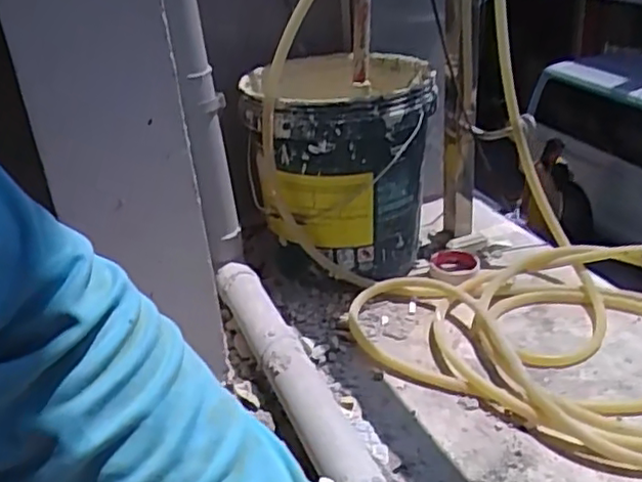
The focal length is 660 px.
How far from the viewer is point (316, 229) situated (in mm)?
1012

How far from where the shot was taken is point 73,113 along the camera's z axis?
68.7cm

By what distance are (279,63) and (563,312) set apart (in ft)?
2.023

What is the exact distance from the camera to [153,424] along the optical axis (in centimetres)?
27.9

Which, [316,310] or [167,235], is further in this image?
[316,310]

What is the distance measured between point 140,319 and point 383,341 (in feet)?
2.303

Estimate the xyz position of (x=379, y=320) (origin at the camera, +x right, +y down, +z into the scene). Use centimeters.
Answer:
(8.9, 12.2, 100.1)

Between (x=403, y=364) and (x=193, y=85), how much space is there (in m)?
0.476

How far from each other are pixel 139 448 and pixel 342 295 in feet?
2.583

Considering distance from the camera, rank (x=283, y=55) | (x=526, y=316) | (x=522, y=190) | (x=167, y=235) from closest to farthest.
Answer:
(x=167, y=235)
(x=526, y=316)
(x=283, y=55)
(x=522, y=190)

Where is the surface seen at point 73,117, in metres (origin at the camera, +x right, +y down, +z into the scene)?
(-0.263, -0.131, 0.691)

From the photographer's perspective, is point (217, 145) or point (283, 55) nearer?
point (217, 145)

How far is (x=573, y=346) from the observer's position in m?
0.917

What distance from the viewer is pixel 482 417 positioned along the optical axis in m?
0.823

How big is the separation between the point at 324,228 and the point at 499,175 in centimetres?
41.9

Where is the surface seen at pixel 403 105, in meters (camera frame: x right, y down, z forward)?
(0.119, -0.194, 0.945)

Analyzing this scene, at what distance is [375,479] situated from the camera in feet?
2.091

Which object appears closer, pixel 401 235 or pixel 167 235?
pixel 167 235

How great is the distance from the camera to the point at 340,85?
3.603 ft

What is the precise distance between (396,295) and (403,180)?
18.0cm

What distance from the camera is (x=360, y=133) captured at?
93.0 centimetres

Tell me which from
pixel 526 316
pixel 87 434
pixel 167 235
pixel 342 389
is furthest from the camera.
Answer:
pixel 526 316

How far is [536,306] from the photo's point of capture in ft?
3.326
